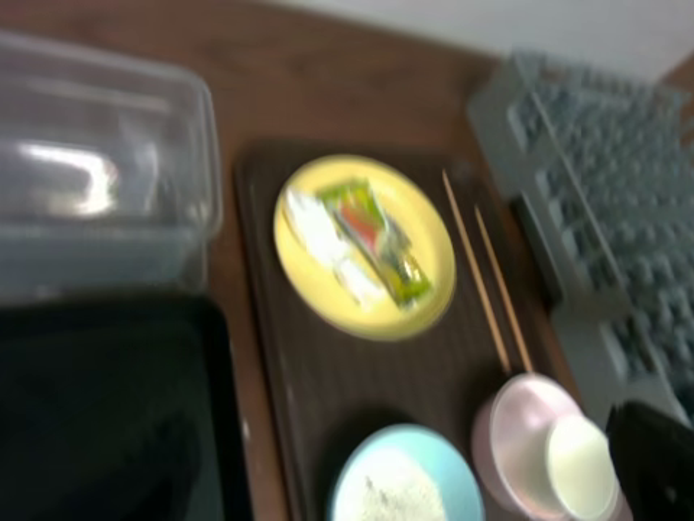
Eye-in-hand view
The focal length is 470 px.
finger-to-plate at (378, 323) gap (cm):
33.6
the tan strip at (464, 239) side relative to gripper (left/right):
right
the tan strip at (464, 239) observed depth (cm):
53.1
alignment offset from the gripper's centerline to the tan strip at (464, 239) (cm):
right by 7.3 and down by 13.9
